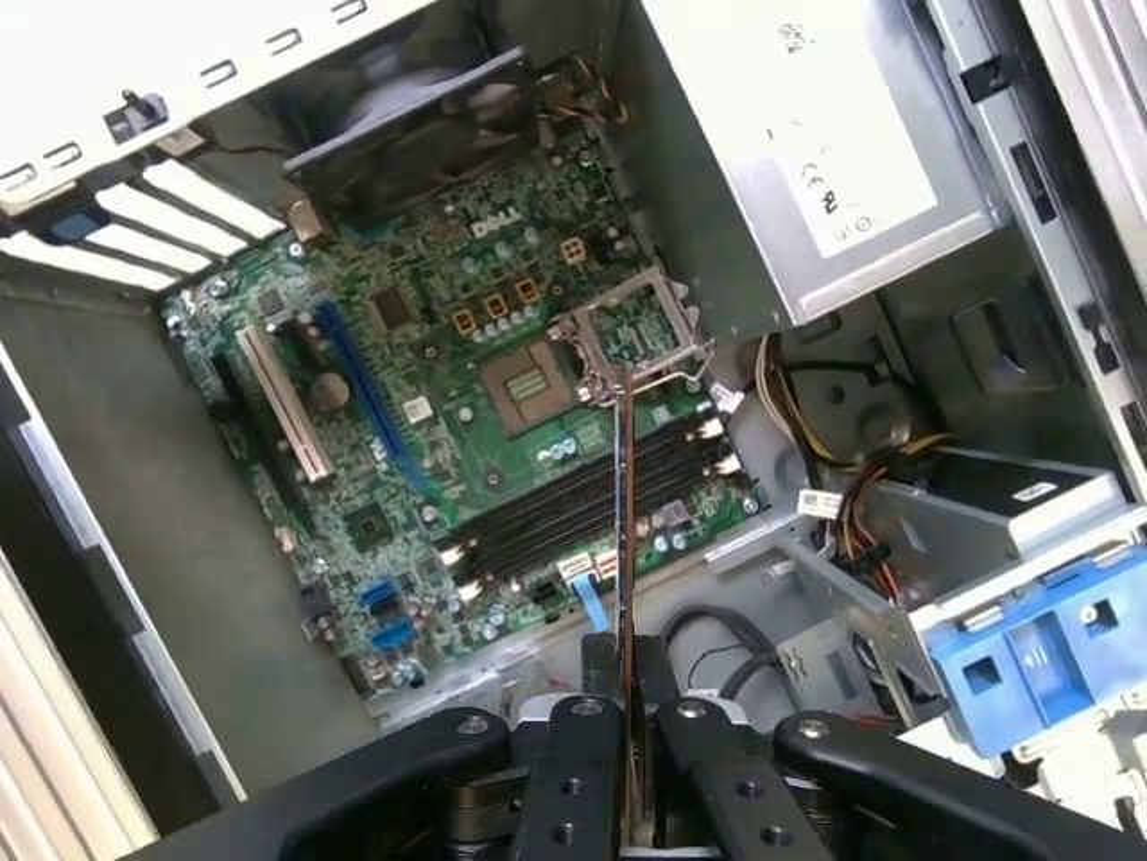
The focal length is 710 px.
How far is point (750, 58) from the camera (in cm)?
23.0
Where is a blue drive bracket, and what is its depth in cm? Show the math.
Pixel: (1061, 650)
Edge pixels: (1029, 590), (1086, 708)
Apparent span = √((1086 - 1029)² + (708 - 590)²) = 131 px
Real span ≈ 4.3 cm
Depth = focal length × real span / apparent span = 710 × 4.3 / 131 = 23.3 cm
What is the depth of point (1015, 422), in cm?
29.7
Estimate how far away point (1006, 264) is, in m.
0.255
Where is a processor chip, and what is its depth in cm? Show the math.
Pixel: (527, 386)
Edge pixels: (511, 351), (545, 420)
Apparent span = √((545 - 511)² + (420 - 351)²) = 77 px
Real span ≈ 4.1 cm
Depth = focal length × real span / apparent span = 710 × 4.1 / 77 = 37.8 cm
